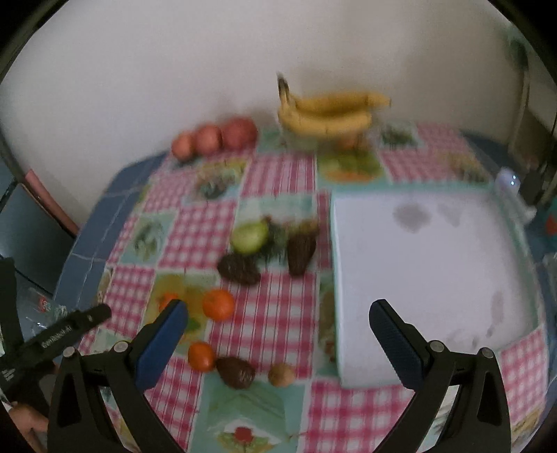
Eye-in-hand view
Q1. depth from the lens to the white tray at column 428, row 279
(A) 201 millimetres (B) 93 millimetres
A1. (A)

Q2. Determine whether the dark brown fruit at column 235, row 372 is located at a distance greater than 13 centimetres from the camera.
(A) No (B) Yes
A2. (B)

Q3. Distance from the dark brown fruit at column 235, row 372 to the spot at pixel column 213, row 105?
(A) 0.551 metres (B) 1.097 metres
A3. (A)

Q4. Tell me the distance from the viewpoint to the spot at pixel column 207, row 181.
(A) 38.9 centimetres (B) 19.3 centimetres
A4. (A)

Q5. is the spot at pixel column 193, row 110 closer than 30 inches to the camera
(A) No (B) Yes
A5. (B)

